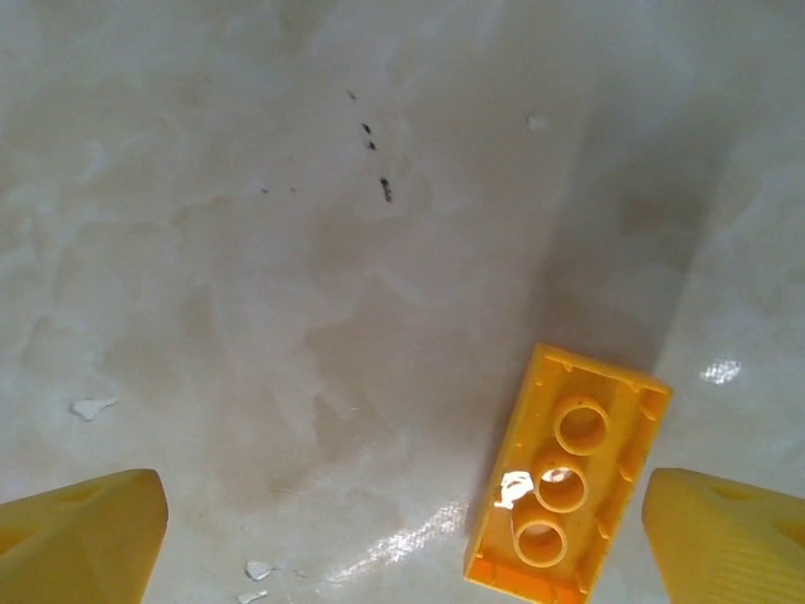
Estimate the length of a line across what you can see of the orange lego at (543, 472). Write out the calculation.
Actual size ≈ 3.2 cm
Edges: (498, 457), (628, 501)
Apparent size = sqrt((628 - 498)^2 + (501 - 457)^2) = 137 px
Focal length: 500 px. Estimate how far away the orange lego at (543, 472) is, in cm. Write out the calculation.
Depth = focal length * actual size / apparent size = 500 * 3.2 / 137 = 11.7 cm
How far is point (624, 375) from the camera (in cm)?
11.4
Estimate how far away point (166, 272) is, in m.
0.141
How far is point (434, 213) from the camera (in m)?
0.127
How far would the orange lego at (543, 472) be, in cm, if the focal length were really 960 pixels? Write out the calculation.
Depth = focal length * actual size / apparent size = 960 * 3.2 / 137 = 22.4 cm
